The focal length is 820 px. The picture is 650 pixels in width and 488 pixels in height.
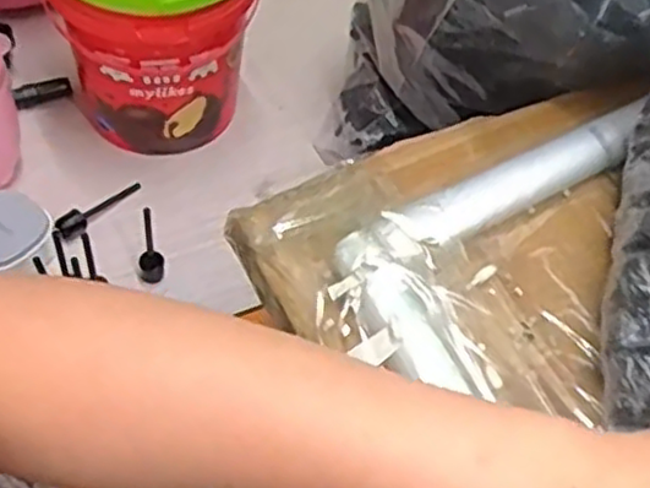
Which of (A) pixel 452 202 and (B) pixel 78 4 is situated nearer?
(A) pixel 452 202

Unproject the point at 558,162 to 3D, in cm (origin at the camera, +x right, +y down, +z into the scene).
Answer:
(11.1, -3.9, 39.0)

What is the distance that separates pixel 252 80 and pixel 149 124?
0.319ft

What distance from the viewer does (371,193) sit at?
0.386 meters

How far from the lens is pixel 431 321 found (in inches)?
13.06

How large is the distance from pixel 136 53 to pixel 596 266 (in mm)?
287

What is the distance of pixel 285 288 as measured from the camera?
35.8cm

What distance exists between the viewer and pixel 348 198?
38.4 centimetres

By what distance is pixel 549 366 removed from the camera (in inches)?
13.28

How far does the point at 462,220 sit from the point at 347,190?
0.056 metres

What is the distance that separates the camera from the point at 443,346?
326 millimetres

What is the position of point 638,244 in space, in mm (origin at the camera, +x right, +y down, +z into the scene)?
(126, 0, 332)

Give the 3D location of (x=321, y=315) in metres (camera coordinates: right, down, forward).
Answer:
(-0.002, 0.029, 0.340)

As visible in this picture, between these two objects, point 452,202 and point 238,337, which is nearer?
point 238,337

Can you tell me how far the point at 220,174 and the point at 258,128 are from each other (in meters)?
0.049

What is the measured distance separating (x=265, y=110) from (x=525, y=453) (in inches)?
15.40

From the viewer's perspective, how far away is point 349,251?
1.162 feet

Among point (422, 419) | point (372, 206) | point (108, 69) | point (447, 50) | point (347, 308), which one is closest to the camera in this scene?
point (422, 419)

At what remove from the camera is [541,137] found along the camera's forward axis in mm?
411

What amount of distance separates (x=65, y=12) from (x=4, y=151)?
0.317ft

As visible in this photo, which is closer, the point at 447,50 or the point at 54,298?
the point at 54,298

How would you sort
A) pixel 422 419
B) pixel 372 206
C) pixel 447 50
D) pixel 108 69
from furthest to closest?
pixel 108 69 > pixel 447 50 > pixel 372 206 > pixel 422 419

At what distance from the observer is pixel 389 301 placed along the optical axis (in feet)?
1.095
